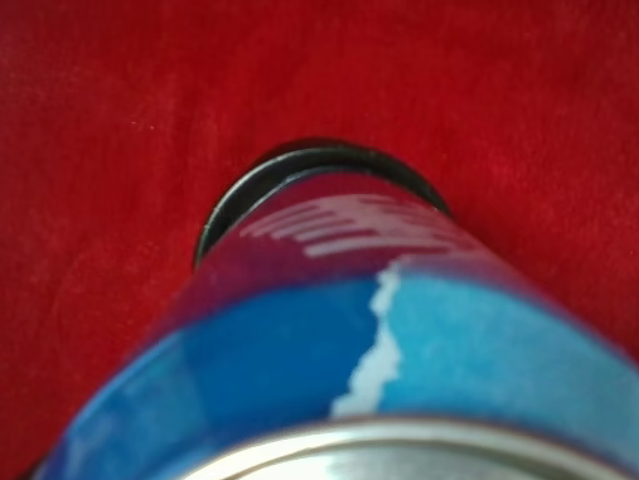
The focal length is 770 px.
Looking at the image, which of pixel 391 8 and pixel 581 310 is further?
pixel 581 310

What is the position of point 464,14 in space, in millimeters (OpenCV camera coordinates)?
(62, -96, 330)

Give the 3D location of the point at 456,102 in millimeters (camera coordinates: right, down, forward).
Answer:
(60, -60, 336)

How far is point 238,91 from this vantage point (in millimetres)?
330

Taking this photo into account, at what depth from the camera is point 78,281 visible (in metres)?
0.342

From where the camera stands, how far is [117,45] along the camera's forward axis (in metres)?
0.324

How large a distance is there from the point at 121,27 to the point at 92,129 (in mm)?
44

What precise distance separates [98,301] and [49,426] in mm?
64

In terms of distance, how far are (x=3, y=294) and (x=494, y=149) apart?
8.89 inches

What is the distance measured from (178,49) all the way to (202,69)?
0.041 feet

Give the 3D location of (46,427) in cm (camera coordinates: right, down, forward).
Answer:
(-12.5, 8.6, 35.3)

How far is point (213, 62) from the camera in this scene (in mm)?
327

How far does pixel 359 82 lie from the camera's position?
33.2 cm

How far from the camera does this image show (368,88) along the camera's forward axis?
13.11 inches

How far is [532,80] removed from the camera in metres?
0.336

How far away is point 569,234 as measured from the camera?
13.77 inches

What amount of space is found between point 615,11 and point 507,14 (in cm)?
4.7

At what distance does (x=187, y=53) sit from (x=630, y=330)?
237 mm

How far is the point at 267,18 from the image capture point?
1.068ft
